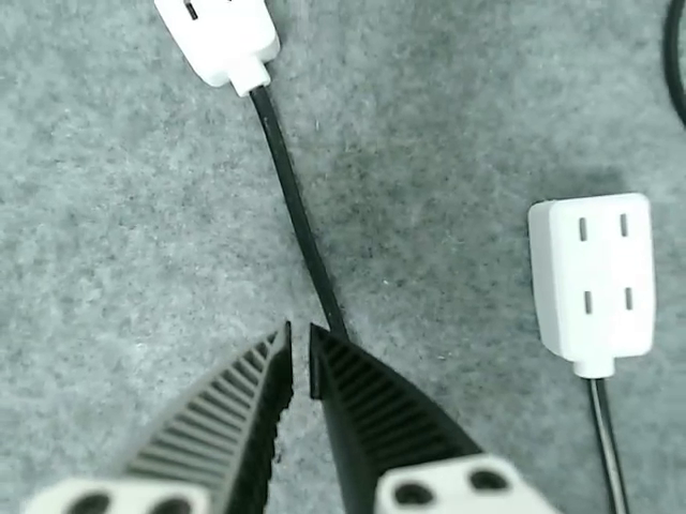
Estimate the distance that separates pixel (655, 403) and pixel (114, 25). In cm, please.
20.9
What is the depth value of pixel (114, 25) (cm)?
14.2
Tell me the distance between the camera and pixel (280, 233). In cm, please.
15.5
Say whether pixel (506, 82) is located less than 10 cm from the camera that shot this.
no
